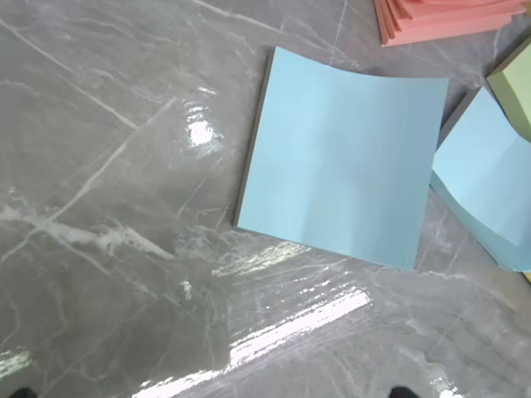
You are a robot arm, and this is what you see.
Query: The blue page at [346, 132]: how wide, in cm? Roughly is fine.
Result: Approximately 8 centimetres
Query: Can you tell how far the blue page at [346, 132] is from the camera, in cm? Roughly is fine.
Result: Approximately 17 centimetres
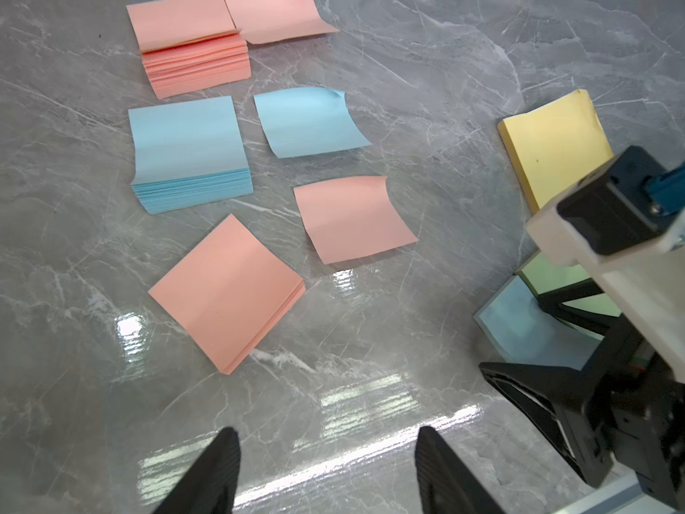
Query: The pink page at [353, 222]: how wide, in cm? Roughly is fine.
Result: Approximately 7 centimetres
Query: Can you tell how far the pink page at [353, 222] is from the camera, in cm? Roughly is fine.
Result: Approximately 25 centimetres
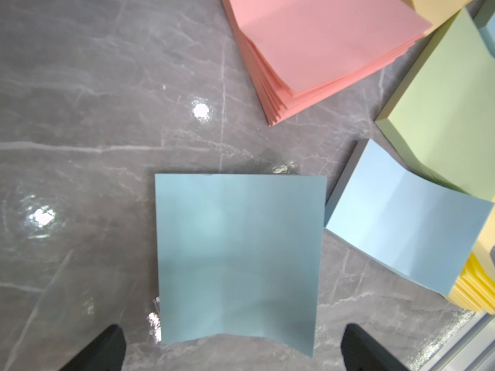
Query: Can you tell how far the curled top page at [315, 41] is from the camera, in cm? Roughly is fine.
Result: Approximately 10 centimetres
